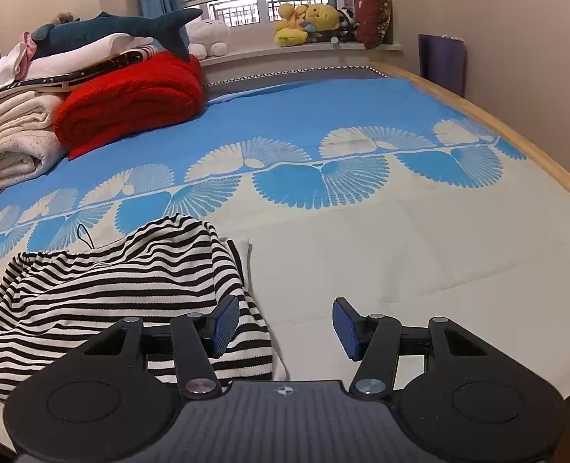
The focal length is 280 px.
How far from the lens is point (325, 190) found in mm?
495

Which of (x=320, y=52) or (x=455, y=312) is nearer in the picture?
(x=455, y=312)

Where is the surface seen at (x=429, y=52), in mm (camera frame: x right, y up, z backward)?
(676, 839, -1030)

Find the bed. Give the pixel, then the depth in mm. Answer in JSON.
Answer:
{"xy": [366, 253], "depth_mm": 372}

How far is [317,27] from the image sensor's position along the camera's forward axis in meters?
1.233

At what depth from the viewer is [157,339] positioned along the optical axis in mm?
79

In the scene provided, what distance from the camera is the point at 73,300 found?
0.283 m

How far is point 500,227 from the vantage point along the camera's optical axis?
1.209ft

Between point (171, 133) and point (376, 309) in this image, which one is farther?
point (171, 133)

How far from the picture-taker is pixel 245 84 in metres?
1.197

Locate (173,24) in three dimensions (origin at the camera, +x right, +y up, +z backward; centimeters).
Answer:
(-41.8, 78.0, -81.3)

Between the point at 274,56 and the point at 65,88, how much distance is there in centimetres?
99.4

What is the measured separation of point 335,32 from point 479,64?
77.6cm

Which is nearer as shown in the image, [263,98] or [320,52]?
[263,98]

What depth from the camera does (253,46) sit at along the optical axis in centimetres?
131.3

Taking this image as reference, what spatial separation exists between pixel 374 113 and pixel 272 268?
624 millimetres

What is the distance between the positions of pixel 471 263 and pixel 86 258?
22.52 inches

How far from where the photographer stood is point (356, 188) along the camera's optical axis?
49.0 centimetres
